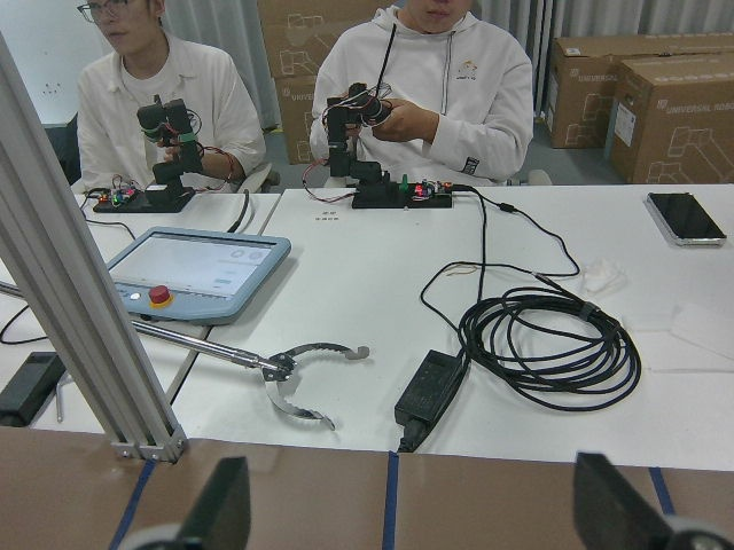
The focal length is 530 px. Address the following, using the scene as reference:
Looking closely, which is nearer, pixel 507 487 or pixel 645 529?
pixel 645 529

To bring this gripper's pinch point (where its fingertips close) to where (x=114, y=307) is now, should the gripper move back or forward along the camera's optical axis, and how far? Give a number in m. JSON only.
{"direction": "forward", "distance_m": 0.271}

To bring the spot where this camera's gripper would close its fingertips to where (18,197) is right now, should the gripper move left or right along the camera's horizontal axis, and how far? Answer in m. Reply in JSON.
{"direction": "left", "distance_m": 0.246}

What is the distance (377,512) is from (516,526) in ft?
0.391

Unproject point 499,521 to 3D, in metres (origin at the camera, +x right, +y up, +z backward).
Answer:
(0.112, -0.212, -0.457)

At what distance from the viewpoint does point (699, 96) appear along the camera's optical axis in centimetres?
222.5

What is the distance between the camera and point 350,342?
757 mm

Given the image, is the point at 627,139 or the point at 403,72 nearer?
the point at 403,72

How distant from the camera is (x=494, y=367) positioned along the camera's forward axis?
2.241 ft

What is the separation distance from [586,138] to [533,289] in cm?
234.4

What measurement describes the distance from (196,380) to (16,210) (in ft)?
1.328

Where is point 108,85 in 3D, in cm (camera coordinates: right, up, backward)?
(-64.7, 47.1, -131.9)

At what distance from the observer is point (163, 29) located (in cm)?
131.4

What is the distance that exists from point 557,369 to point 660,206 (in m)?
0.471

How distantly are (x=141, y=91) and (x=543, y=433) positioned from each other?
1.228 m

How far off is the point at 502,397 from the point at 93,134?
1243mm

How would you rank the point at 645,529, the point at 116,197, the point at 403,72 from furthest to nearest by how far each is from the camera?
the point at 403,72 → the point at 116,197 → the point at 645,529

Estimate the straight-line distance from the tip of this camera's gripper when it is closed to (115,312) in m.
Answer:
0.351

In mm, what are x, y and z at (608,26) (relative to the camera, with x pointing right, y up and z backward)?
(1298, 1350, -2888)

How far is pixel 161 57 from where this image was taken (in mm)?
1320

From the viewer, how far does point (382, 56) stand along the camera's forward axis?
1315 mm

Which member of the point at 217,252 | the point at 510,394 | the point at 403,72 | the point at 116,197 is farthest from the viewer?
the point at 403,72

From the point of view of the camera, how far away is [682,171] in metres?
2.419

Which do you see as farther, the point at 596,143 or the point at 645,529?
the point at 596,143

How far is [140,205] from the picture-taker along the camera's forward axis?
1.112m

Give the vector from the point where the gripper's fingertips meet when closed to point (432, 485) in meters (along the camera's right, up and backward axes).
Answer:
(0.046, -0.135, -0.329)

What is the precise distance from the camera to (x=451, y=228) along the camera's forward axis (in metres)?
0.974
